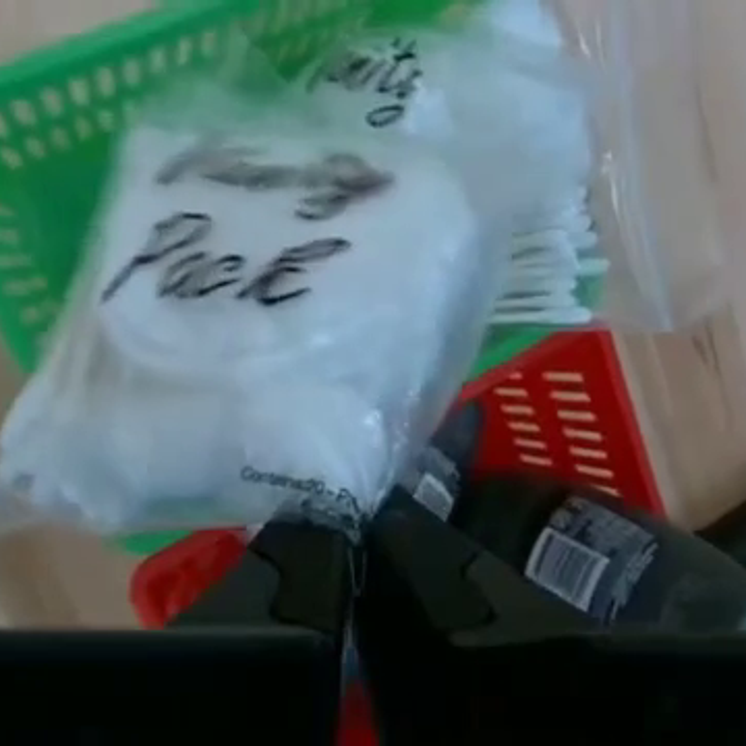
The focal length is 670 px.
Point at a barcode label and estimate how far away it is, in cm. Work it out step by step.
Position in the image: (566, 568)
Endpoints: (532, 552), (595, 583)
Span in the image = √((595 - 532)² + (583 - 552)²) = 70 px
True span ≈ 1.8 cm
Distance = focal length · true span / span in the image = 670 · 1.8 / 70 = 17.2 cm
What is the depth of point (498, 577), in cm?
6.9
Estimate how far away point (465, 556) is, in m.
0.073
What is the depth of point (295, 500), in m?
0.088
